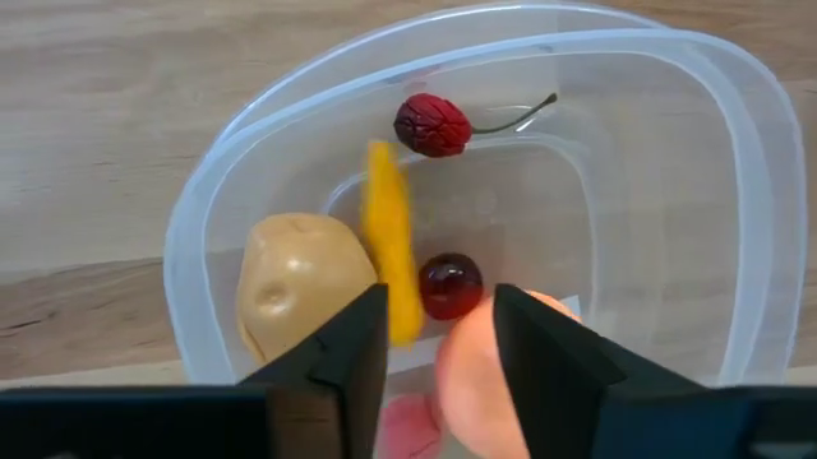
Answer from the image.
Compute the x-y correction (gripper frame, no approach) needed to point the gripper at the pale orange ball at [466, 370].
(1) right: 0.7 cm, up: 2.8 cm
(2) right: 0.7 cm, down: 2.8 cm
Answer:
2
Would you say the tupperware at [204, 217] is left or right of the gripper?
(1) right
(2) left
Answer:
2
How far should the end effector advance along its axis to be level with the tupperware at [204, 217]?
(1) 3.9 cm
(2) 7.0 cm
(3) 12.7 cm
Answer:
1
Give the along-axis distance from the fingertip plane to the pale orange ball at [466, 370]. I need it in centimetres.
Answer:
0.9 cm
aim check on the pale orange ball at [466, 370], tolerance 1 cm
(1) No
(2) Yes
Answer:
1
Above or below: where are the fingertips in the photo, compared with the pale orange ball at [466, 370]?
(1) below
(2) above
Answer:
2
